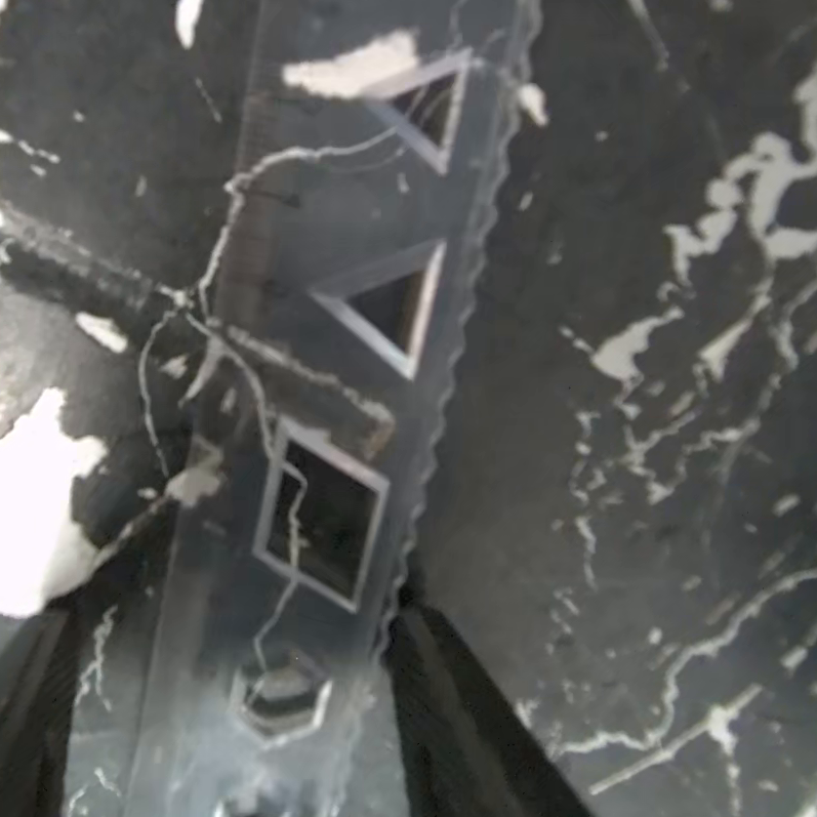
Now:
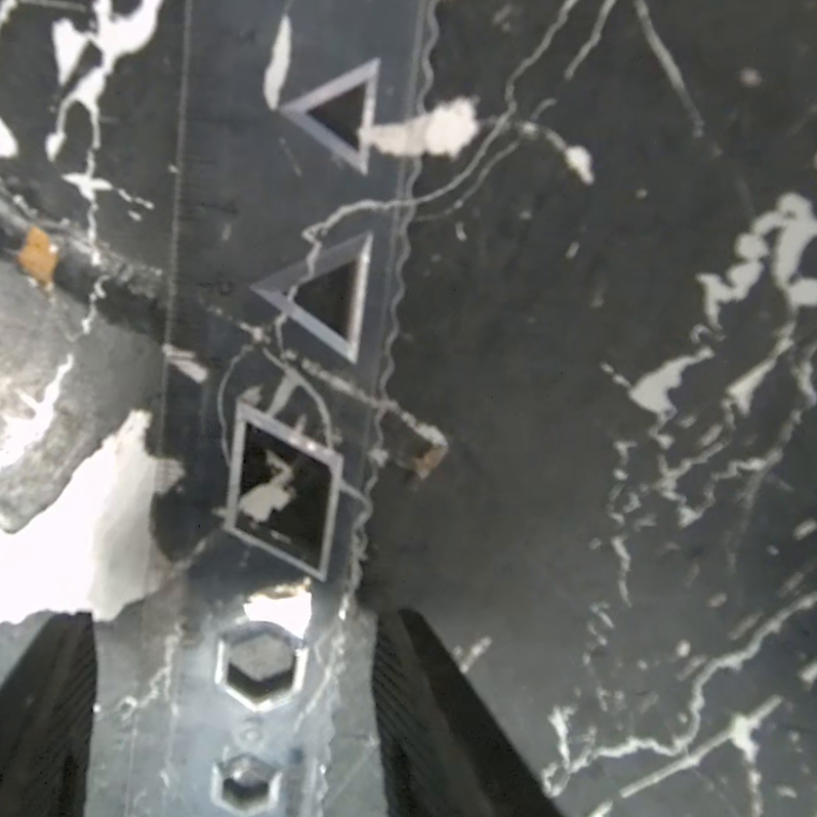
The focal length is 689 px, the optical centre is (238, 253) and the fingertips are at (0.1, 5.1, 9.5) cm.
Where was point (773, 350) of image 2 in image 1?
[749, 308]
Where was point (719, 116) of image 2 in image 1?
[686, 46]
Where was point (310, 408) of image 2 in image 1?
[239, 381]
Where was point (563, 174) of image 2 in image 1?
[514, 116]
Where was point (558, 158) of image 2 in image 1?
[508, 97]
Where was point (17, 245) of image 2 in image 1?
out of view
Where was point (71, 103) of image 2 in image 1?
out of view
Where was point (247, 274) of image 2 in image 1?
[166, 232]
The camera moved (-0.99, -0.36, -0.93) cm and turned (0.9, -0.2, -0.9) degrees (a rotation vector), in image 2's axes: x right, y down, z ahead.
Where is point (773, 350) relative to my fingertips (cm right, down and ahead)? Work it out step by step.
Same point in image 1: (749, 308)
Lens distortion: small, but non-square pixels can throw off triangulation
Estimated depth: about 9.7 cm
Right of the camera = (x - centre x) * depth / focal length = (773 - 238) * 9.7 / 689 = 7.5 cm
Down from the camera = (y - centre y) * depth / focal length = (350 - 253) * 9.7 / 689 = 1.4 cm
From the fingertips = (right, down, depth) - fingertips = (7.5, 1.4, 9.7) - (0.1, 5.1, 9.5) = (7.4, -3.7, 0.2) cm
Between the fingers? no
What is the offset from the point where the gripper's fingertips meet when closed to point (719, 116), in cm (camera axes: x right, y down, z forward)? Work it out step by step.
Same point in image 1: (686, 46)
Lens distortion: small, but non-square pixels can throw off triangulation
Estimated depth: about 9.0 cm
Right of the camera = (x - centre x) * depth / focal length = (719 - 238) * 9.0 / 689 = 6.3 cm
Down from the camera = (y - centre y) * depth / focal length = (116 - 253) * 9.0 / 689 = -1.8 cm
From the fingertips = (right, down, depth) - fingertips = (6.3, -1.8, 9.0) - (0.1, 5.1, 9.5) = (6.2, -6.9, -0.5) cm
Between the fingers? no
